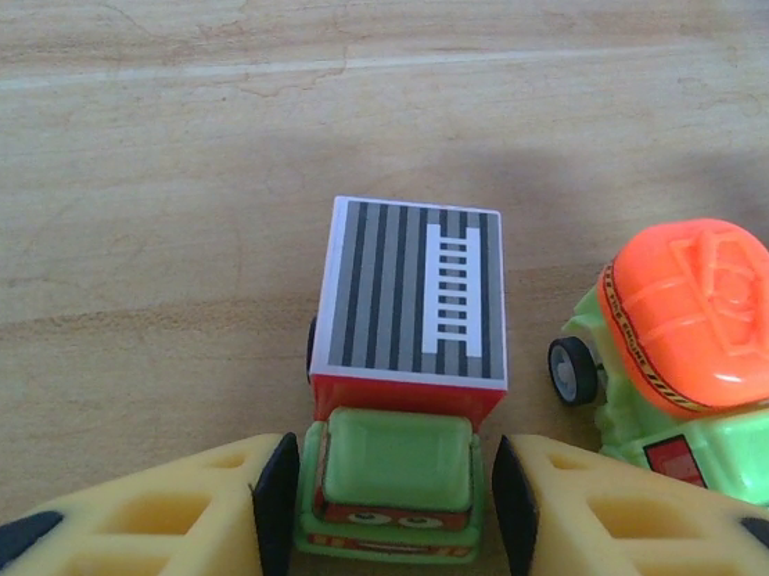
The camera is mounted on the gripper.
1. What is the vertical displacement of the orange-topped green car at (704, 342) from the gripper axis in the gripper's frame?
25 mm up
2. Distance between end-effector fingertips and the green toy car at (399, 398)?
22 mm
3. With respect to the gripper, is the orange-topped green car at (704, 342) located on the left or on the right?
right
4. From where this photo was taken, how far away is the orange-topped green car at (704, 342)?
76 mm
